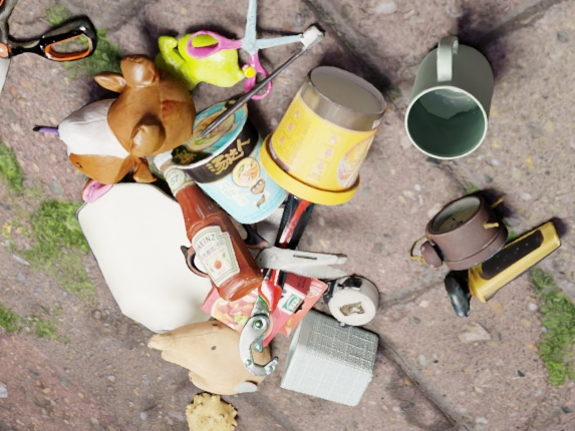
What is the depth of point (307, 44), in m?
1.013
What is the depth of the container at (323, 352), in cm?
126.6
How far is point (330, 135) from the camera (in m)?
0.961
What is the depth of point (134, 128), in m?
1.010
